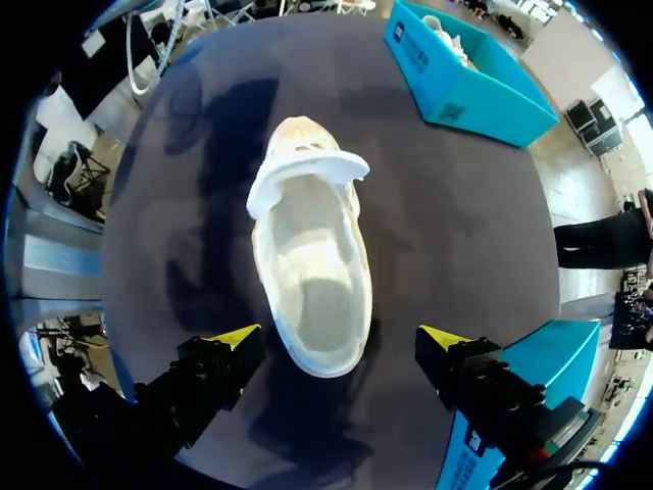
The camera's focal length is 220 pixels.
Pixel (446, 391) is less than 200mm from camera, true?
Yes.

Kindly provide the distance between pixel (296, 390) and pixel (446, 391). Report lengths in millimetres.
229mm.

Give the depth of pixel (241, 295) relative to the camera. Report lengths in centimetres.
24.4cm.

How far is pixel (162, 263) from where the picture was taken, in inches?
9.3in.

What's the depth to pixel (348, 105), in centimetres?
30.0cm.

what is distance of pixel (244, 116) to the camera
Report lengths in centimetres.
28.2cm.

